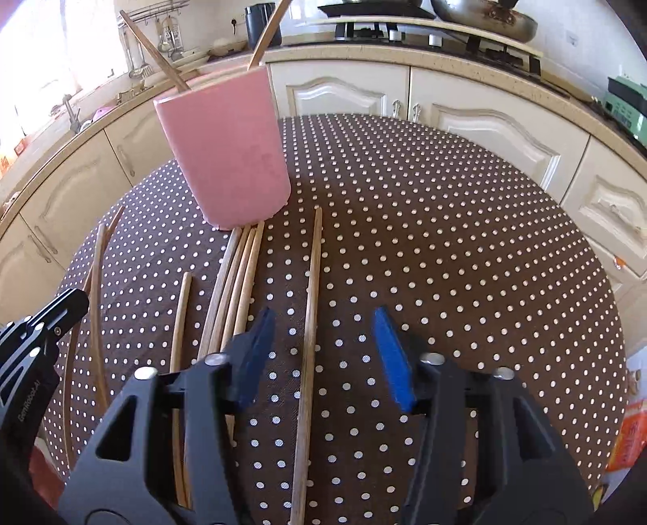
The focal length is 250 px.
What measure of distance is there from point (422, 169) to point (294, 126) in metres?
0.18

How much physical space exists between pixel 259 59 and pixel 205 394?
175 millimetres

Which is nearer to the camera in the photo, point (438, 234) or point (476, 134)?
point (438, 234)

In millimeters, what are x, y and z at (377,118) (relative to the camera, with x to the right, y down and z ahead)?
(72, -180, 306)

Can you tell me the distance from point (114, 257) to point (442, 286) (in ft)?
0.91

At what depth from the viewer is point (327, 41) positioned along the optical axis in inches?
20.82

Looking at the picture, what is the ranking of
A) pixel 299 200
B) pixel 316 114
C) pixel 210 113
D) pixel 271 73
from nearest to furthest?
pixel 210 113 → pixel 299 200 → pixel 316 114 → pixel 271 73

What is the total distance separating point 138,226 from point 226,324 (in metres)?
0.17

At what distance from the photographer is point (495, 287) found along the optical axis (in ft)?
0.43

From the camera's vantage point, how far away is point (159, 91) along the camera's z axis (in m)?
0.62

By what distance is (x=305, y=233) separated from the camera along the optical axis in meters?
0.17

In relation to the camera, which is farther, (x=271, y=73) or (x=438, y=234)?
(x=271, y=73)

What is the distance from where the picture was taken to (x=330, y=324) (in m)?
0.13

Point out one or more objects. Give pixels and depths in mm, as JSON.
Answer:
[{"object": "table", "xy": [464, 250], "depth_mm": 153}]

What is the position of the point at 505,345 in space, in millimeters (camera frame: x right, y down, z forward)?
(103, 55, 107)

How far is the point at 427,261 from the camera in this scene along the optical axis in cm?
15.0

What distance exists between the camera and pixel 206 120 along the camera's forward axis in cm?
11.8

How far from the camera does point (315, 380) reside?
0.364 ft
